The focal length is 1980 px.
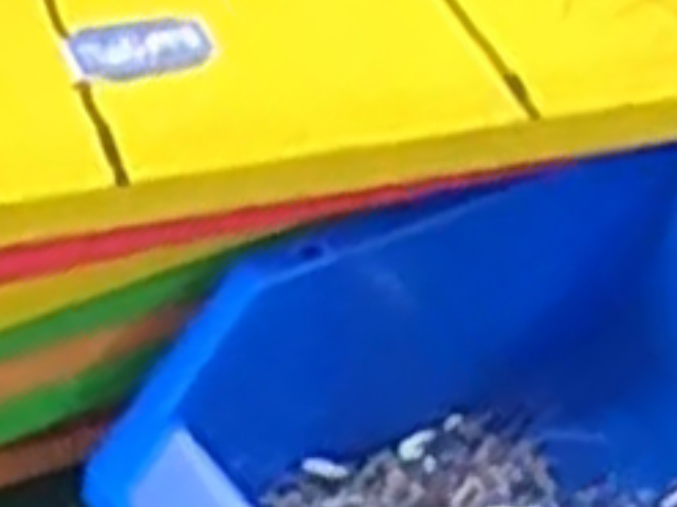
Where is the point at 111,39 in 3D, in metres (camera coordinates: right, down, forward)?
(-0.052, -0.049, 0.452)

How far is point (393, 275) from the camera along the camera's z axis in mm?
468

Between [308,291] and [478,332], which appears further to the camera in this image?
[478,332]

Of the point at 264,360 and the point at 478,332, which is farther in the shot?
the point at 478,332

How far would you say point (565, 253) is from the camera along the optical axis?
50.4cm

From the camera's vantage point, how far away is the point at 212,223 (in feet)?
1.426

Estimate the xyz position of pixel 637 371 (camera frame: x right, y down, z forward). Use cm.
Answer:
(7.7, 3.1, 52.0)

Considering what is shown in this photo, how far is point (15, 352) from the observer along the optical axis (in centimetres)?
44.2

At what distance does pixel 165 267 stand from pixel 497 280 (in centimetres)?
9.0

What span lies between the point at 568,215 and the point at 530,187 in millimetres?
21

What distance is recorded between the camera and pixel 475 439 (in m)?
0.515

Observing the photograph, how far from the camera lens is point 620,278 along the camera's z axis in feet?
1.702

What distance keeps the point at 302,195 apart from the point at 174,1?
6.2cm

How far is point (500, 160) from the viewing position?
447mm

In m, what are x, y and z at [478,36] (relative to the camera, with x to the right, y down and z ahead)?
(0.032, -0.049, 0.458)

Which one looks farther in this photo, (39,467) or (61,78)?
(39,467)

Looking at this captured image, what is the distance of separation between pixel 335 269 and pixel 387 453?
0.226 ft

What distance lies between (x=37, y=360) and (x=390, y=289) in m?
0.085

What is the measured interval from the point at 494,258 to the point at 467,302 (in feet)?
0.046

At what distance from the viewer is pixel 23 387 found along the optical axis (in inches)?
17.74

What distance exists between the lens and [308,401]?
479mm
